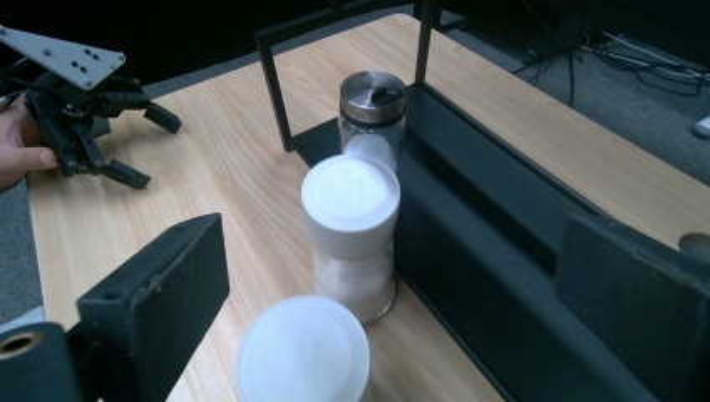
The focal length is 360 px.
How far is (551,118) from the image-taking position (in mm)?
463

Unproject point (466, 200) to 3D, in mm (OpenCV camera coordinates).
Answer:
(113, -3, 366)

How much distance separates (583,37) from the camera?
182.1cm

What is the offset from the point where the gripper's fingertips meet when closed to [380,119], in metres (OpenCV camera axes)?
(0.013, -0.075, 0.180)

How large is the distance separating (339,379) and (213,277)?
0.084m

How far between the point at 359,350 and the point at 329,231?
0.220 feet

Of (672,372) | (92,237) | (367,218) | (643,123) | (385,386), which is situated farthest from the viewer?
(643,123)

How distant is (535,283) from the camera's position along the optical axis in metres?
0.307

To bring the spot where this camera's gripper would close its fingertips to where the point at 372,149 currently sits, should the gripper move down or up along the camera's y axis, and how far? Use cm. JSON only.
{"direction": "up", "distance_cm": 5.4}

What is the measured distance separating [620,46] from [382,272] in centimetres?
232.9

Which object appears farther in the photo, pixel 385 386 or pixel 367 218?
pixel 385 386

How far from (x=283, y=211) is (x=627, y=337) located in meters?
0.328

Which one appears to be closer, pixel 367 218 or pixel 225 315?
pixel 367 218

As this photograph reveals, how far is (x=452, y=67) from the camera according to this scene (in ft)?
1.765

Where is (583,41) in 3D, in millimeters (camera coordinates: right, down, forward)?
(1170, -824, 1836)

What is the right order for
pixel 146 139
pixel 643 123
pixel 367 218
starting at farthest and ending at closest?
pixel 643 123 → pixel 146 139 → pixel 367 218

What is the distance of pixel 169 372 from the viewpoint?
0.068 metres

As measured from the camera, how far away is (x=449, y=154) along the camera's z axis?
1.335ft

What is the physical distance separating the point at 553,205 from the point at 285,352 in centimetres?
31.4

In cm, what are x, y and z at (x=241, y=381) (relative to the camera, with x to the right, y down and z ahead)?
(-4.5, 7.2, 14.7)

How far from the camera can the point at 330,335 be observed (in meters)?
0.156

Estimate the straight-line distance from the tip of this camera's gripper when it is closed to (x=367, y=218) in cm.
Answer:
8.4

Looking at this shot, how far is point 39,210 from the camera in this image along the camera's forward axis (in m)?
0.381

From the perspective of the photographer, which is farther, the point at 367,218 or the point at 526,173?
the point at 526,173

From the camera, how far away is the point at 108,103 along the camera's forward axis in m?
0.395

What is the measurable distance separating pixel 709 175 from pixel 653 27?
5.071ft

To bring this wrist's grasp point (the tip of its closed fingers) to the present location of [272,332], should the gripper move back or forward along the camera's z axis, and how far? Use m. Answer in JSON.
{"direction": "forward", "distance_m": 0.046}
